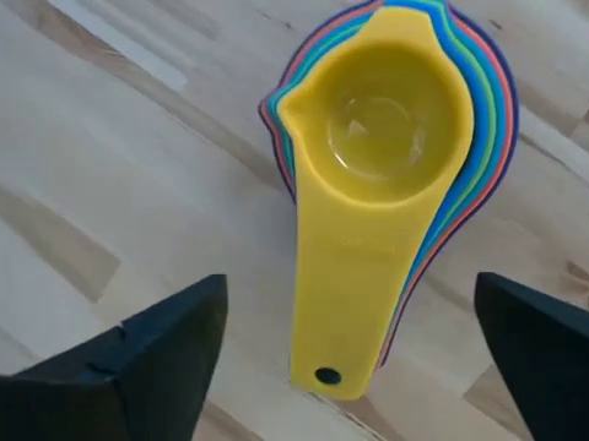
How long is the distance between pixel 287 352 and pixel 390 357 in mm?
55

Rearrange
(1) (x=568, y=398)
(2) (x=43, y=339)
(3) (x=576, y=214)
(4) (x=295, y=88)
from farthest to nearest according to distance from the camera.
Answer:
1. (2) (x=43, y=339)
2. (3) (x=576, y=214)
3. (4) (x=295, y=88)
4. (1) (x=568, y=398)

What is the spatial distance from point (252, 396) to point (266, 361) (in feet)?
0.075

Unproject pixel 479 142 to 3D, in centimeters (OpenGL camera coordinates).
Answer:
(5.6, 2.4, -11.8)

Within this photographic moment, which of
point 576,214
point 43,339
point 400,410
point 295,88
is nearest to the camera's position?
point 295,88

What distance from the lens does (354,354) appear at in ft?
0.456

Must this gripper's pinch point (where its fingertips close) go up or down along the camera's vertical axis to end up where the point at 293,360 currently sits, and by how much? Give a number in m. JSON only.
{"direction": "down", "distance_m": 0.033}

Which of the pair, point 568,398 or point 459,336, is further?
point 459,336

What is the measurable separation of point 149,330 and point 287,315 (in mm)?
146

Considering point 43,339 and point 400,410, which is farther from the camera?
point 43,339

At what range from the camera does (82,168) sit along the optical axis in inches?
8.71

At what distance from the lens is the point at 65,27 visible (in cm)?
21.2

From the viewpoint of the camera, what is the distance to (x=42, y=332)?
0.790ft

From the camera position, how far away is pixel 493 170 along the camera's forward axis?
124 millimetres

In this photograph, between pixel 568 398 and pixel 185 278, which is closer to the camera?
pixel 568 398

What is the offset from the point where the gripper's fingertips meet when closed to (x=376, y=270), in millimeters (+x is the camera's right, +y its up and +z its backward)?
(9, 3, -18)

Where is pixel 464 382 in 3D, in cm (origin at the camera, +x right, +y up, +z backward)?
(8.8, -8.4, -20.0)

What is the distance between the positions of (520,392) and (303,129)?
93mm

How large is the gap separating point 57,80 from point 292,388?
0.209 metres

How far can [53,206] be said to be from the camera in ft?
0.747

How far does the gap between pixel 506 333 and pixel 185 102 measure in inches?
7.05

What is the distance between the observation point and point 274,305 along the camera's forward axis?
0.213 m

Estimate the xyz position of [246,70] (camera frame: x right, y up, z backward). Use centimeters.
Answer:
(-2.4, 7.4, -19.8)

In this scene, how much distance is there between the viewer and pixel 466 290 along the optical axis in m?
0.193

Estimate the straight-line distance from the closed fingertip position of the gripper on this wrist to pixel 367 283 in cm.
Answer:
2.1

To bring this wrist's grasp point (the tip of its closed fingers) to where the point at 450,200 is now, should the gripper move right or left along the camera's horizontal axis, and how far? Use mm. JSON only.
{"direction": "right", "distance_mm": 32}

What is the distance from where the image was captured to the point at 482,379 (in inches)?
7.80
